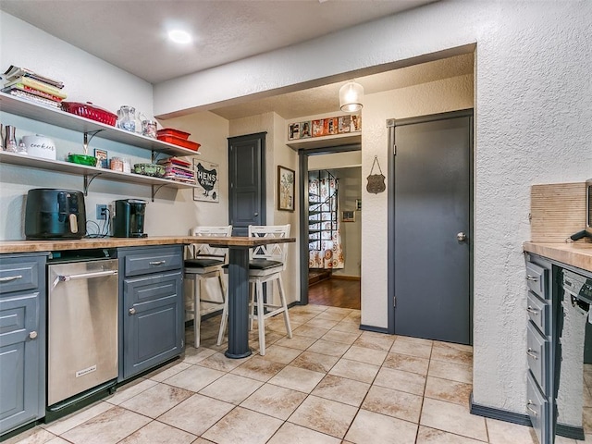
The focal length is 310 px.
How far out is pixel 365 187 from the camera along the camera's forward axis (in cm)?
320

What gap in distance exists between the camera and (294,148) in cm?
417

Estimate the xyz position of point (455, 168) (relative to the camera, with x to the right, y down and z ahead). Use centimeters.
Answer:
(145, -48, 281)

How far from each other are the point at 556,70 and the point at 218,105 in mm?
2289

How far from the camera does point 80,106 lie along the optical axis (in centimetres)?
214

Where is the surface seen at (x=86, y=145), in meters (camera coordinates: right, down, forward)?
(-1.62, -0.59, 2.39)

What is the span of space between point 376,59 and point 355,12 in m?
0.30

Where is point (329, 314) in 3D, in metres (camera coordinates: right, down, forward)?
(0.41, 1.13, 3.79)

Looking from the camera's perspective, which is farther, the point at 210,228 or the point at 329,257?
the point at 329,257

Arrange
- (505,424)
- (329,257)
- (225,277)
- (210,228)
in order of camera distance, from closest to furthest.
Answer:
(505,424) < (210,228) < (225,277) < (329,257)

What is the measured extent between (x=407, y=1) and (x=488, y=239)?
1.45 m

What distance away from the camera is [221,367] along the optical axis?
7.48ft

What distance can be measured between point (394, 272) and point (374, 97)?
1.77m

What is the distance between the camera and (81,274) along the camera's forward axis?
171cm

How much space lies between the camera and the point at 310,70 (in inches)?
86.6

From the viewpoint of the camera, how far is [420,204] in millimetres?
2945

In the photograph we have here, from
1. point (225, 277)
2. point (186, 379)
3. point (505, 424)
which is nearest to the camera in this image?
point (505, 424)

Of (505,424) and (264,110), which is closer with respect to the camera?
(505,424)

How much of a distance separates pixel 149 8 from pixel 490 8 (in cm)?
198

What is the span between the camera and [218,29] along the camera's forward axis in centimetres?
209

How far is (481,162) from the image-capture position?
1.72 meters

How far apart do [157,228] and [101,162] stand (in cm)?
80

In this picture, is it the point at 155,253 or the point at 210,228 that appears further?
the point at 210,228
